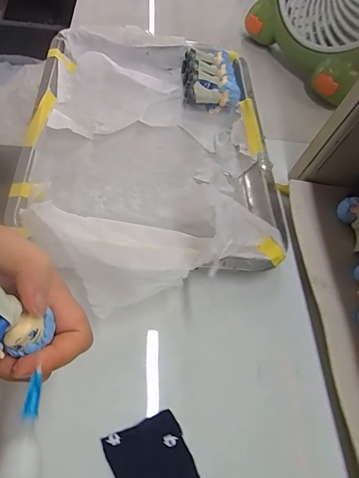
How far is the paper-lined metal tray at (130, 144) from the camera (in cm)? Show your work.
Endpoints: (9, 193), (277, 193)
Real size ≈ 28.7 cm
Size in pixels = 277 - 9 = 268 px
Focal length ≈ 350 px
Distance from the camera = focal length × real size / size in pixels = 350 × 28.7 / 268 = 37.5 cm
